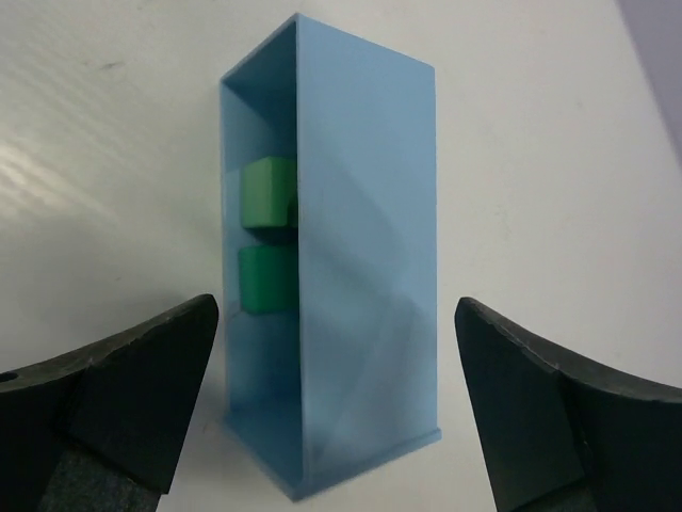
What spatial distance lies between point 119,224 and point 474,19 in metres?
0.276

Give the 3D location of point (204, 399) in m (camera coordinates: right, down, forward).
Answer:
(-0.069, 0.069, 0.197)

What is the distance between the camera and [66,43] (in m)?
0.162

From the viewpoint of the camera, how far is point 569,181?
38.6 centimetres

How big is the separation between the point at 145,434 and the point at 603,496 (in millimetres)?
97

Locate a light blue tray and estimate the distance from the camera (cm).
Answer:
(362,267), 16.0 cm

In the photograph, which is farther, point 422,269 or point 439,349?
point 439,349

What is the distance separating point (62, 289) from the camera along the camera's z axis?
16.3cm

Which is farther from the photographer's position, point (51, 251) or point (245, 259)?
point (245, 259)

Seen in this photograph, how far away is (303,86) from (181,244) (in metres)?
0.093

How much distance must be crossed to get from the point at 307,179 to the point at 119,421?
3.52 inches

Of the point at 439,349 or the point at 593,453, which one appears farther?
the point at 439,349

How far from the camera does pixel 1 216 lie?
5.98 inches

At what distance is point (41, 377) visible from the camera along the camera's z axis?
0.076 meters

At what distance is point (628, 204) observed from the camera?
18.16 inches

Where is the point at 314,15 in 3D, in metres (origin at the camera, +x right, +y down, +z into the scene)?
(-0.019, -0.129, 0.225)

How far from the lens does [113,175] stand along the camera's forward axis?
17.2 cm

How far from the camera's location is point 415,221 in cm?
17.5
